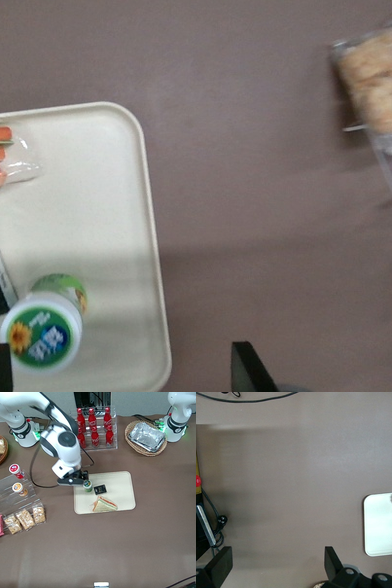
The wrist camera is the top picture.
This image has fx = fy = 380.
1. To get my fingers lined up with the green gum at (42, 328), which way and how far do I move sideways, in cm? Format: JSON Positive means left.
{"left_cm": 6}
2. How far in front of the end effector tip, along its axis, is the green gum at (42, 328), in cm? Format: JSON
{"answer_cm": 9}
